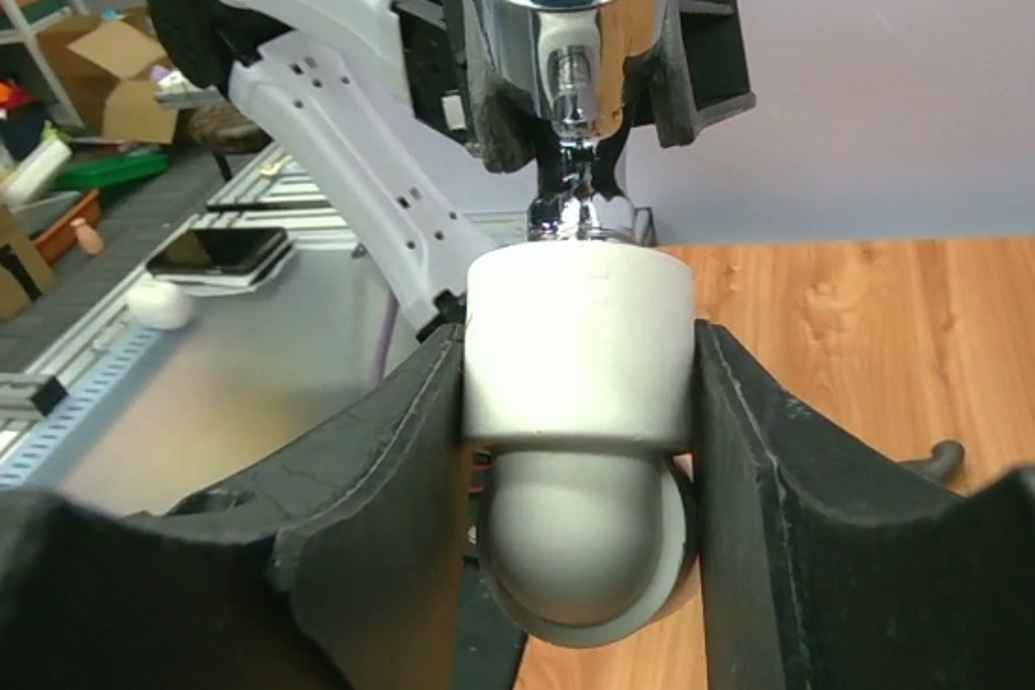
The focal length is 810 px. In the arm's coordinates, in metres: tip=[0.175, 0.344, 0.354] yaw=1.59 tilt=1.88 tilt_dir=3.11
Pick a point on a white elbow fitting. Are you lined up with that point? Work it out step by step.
White elbow fitting: pixel (578, 304)
Where the gripper would land if lowered vertically: (552, 342)
Gap right in the picture ≈ 0.010 m
Gap up in the picture ≈ -0.022 m (measured parallel to the ground, though from here the point appears above the landing spot)
Picture right, in the arm's axes = (cos(yaw), sin(yaw)) = (cos(1.59), sin(1.59)) = (-0.019, 1.000)
Picture up, in the arm's axes = (-sin(yaw), cos(yaw)) = (-1.000, -0.019)
Move = gap right * picture right + gap up * picture up = 0.010 * (-0.019, 1.000) + (-0.022) * (-1.000, -0.019) = (0.022, 0.010) m
New position = tip + move = (0.175, 0.344) + (0.022, 0.010) = (0.197, 0.354) m
Distance to move = sqrt(0.022^2 + 0.010^2) = 0.024 m
Lined up (within 0.02 m)? 0.024 >= 0.02, so no
